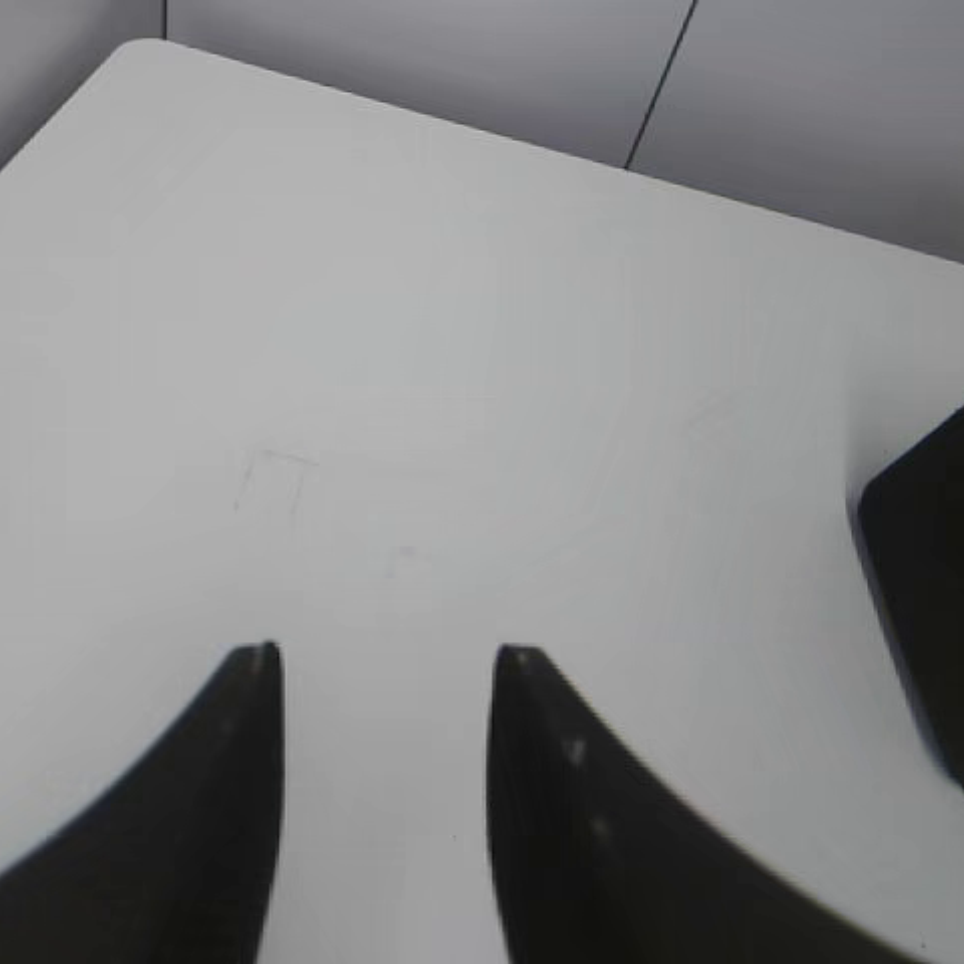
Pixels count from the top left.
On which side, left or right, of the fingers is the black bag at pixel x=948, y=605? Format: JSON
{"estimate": "right"}

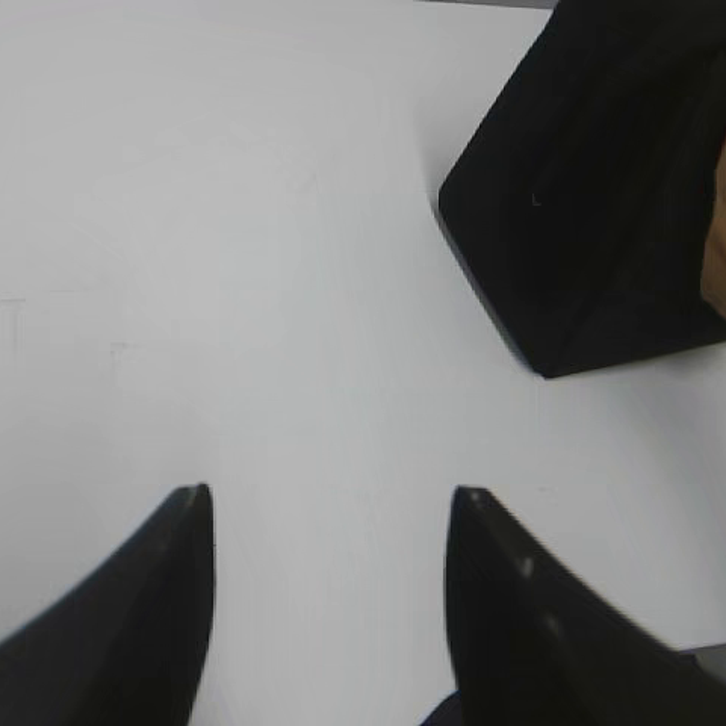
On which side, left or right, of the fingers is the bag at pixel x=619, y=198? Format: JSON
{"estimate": "right"}

